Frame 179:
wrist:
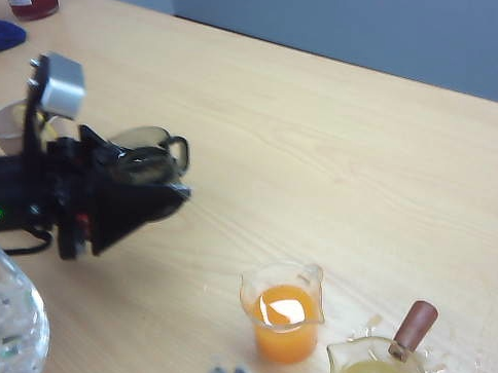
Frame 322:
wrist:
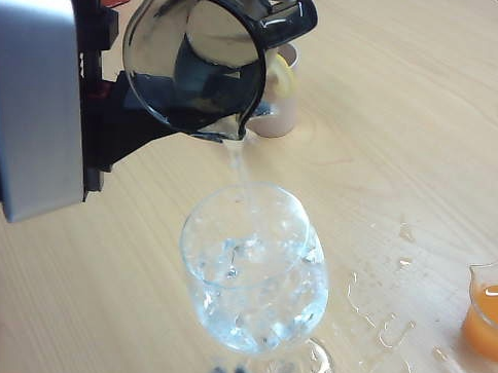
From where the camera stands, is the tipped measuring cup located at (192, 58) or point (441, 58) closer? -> The tipped measuring cup located at (192, 58).
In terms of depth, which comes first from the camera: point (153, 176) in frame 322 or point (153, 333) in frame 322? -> Point (153, 333) in frame 322.
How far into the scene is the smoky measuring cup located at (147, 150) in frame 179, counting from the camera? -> 38.7cm.
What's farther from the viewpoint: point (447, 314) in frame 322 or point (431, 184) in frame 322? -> Point (431, 184) in frame 322.
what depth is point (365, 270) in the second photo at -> 42.5cm.
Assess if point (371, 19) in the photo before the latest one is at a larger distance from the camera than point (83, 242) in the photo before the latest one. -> Yes.
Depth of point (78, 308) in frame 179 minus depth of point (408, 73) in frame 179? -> -136.3cm.
